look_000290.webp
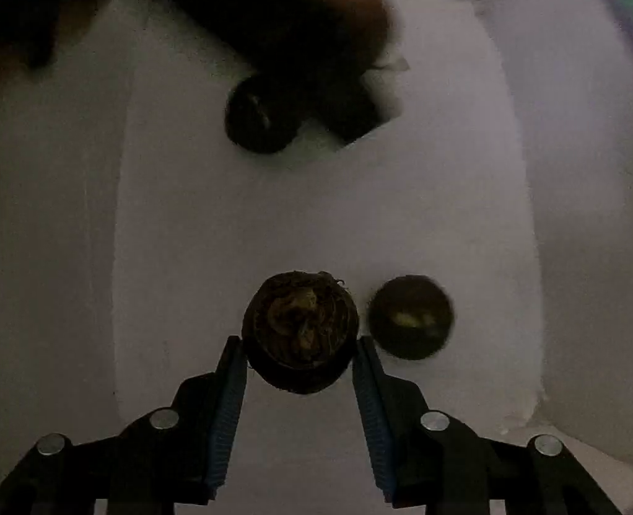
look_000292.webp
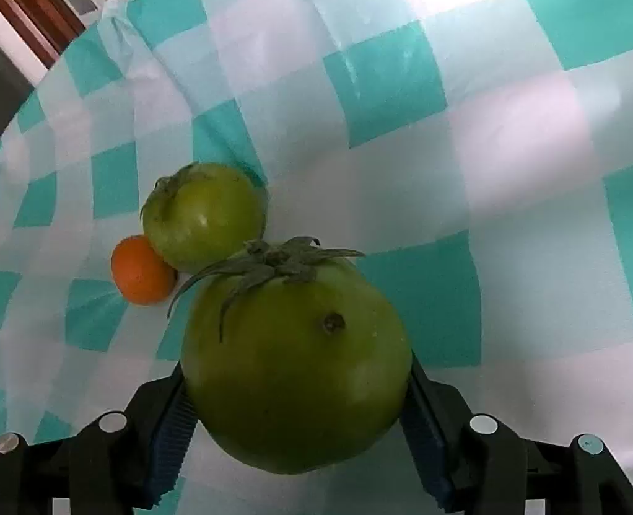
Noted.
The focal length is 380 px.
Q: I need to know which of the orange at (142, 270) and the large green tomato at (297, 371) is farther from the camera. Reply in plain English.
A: For the orange at (142, 270) versus the large green tomato at (297, 371), the deeper object is the orange.
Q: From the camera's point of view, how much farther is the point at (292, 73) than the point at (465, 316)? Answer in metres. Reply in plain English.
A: The range offset of the point at (292, 73) beyond the point at (465, 316) is 0.061 m.
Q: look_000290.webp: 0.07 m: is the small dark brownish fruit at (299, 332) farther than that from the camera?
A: yes
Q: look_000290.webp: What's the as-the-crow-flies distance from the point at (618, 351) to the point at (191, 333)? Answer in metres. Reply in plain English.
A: The estimated distance from the point at (191, 333) to the point at (618, 351) is 0.213 m.
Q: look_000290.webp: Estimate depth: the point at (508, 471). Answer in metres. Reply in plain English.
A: Relative to the camera, the point at (508, 471) sits at a depth of 0.065 m.
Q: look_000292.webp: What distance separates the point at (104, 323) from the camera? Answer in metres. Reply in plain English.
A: The image puts the point at (104, 323) at a depth of 0.244 m.
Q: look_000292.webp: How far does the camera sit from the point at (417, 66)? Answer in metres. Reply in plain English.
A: Seen from the camera, the point at (417, 66) lies at a depth of 0.167 m.
